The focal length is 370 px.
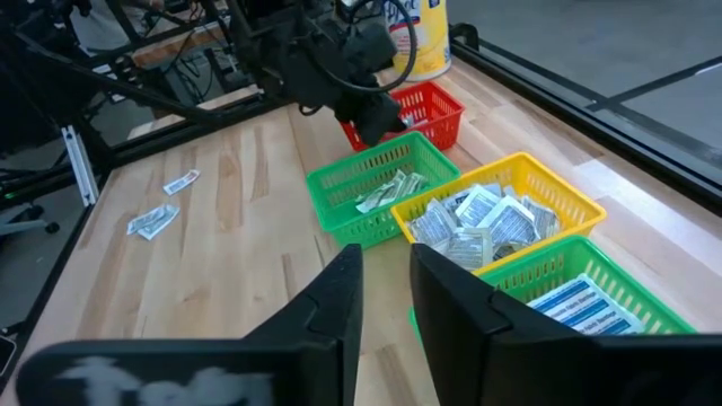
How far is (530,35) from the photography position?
2.512 m

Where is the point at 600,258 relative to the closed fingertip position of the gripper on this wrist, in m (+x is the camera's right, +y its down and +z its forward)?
(0.164, 0.024, 0.154)

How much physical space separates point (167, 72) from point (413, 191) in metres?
1.500

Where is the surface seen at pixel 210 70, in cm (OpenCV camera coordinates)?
(-89.6, -78.3, 218.7)

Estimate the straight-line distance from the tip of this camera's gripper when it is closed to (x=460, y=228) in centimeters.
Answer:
21.5

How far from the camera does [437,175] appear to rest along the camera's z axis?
40.3cm

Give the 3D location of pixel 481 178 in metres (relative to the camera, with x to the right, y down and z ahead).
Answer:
(0.119, -0.022, 0.358)

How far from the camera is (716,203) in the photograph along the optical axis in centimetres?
32.5

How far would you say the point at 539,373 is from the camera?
49 millimetres

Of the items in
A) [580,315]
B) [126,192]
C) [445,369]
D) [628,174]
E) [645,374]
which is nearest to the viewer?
[645,374]

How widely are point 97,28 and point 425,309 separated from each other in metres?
1.980

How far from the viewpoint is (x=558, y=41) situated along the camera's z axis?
235.0cm

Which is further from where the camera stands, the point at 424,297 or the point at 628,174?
the point at 628,174

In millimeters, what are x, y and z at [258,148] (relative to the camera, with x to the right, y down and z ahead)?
(-172, -90, 626)

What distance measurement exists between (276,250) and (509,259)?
0.864 ft

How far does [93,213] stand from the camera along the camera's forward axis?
1.982ft

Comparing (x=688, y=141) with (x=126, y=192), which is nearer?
(x=126, y=192)

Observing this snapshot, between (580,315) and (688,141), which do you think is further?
(688,141)

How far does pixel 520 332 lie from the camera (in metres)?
0.061

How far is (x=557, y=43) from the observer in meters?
2.328

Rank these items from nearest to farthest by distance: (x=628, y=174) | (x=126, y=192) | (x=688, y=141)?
1. (x=628, y=174)
2. (x=126, y=192)
3. (x=688, y=141)

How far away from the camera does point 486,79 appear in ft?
1.975

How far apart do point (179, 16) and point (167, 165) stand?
4.054ft

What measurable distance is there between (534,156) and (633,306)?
23.2cm

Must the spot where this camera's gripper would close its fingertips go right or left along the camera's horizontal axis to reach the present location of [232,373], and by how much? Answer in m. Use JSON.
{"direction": "left", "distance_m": 0.023}

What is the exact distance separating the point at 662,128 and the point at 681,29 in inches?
39.66

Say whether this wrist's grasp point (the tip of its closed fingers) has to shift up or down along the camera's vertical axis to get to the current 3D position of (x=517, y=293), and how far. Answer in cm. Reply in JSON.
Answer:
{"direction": "down", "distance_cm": 5.5}
